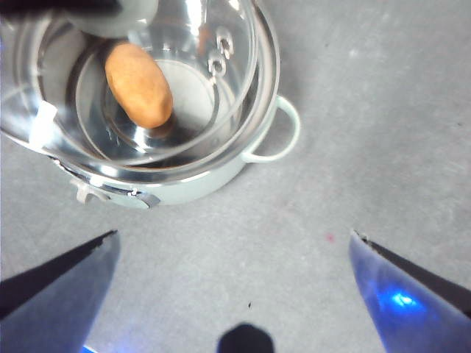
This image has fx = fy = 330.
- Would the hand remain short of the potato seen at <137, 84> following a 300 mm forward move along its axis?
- no
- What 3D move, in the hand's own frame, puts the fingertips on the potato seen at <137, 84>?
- 0.100 m to the left, then 0.038 m up, then 0.219 m forward
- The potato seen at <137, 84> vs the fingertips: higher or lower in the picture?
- higher
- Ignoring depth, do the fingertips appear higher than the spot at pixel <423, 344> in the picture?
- yes
